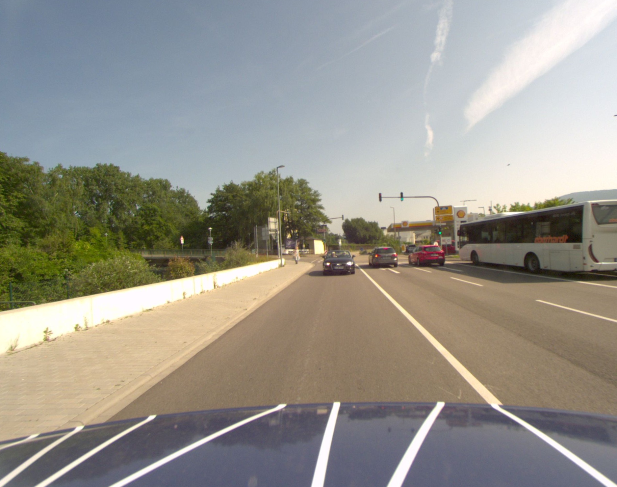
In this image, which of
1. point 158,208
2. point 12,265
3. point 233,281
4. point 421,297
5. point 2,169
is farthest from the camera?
point 158,208

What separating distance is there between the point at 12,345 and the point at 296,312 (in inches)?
200

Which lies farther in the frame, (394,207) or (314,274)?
(394,207)

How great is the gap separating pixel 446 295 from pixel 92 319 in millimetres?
9136

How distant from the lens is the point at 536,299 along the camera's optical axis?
808 cm

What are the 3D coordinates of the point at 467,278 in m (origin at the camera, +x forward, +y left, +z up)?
(13.60, -7.44, -1.62)

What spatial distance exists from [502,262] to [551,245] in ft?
13.7

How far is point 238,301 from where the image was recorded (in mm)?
9748

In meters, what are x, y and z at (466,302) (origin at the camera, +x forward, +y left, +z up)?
(8.03, -4.38, -1.62)

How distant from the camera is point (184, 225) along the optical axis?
65122 millimetres

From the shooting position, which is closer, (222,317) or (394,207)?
(222,317)

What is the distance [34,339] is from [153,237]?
7794 cm

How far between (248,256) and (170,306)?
37.2 ft

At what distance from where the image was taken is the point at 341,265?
17355 millimetres

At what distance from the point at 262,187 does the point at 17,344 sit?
5197 cm

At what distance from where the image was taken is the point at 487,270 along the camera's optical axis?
16.8 metres

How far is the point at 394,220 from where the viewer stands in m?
53.0

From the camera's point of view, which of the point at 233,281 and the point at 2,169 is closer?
the point at 233,281

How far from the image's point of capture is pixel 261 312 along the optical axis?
8.38 meters

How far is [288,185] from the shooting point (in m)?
58.8

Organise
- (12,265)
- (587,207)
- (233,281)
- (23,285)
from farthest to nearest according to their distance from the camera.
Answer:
1. (23,285)
2. (12,265)
3. (233,281)
4. (587,207)

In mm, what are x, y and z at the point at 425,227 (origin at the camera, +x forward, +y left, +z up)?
(62061, -24686, 3411)

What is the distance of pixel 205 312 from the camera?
27.2ft
